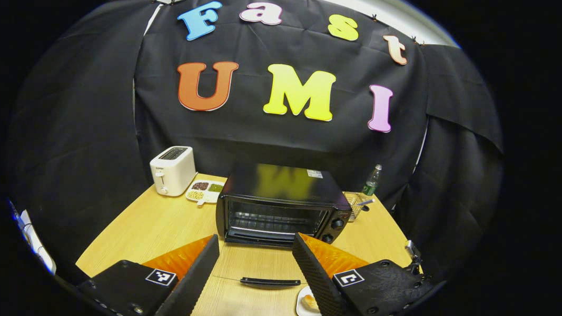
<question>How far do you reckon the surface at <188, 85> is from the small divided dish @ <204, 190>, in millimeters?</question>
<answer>601</answer>
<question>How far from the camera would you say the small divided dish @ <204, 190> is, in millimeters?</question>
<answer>627</answer>
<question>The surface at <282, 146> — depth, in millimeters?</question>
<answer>839</answer>
